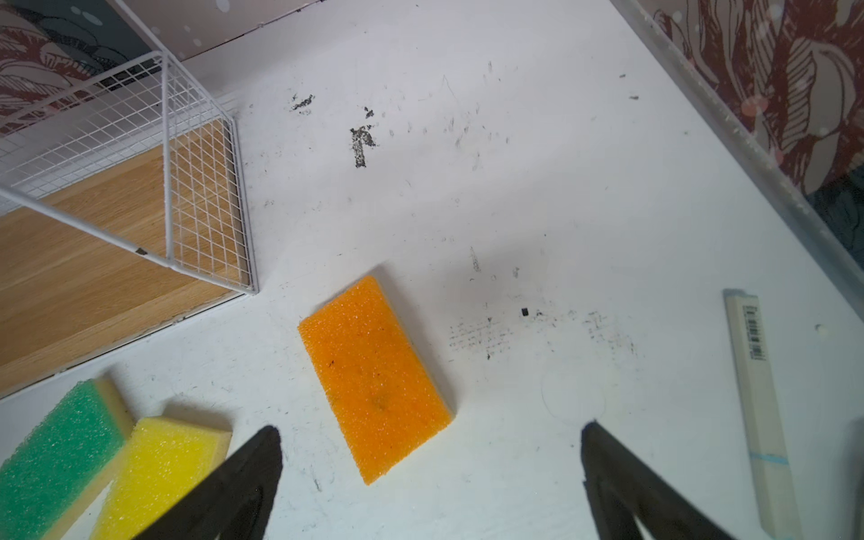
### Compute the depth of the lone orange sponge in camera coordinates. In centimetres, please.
21.4 cm

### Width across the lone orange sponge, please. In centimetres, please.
6.8 cm

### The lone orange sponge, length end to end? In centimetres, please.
11.5 cm

